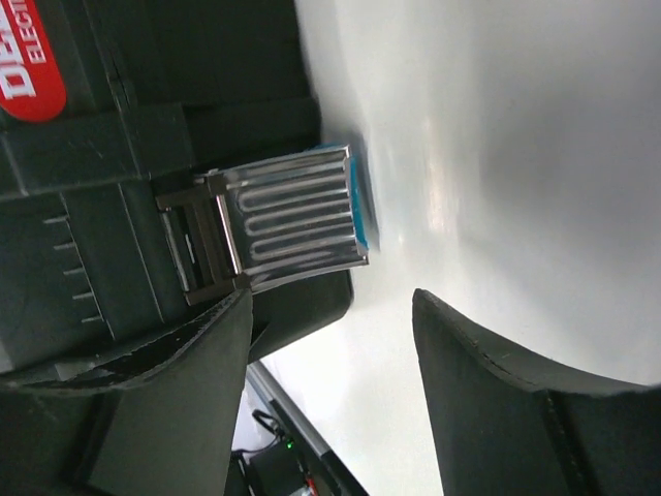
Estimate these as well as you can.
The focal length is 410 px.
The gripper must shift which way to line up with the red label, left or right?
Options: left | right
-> left
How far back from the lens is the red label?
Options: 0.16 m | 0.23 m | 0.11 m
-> 0.16 m
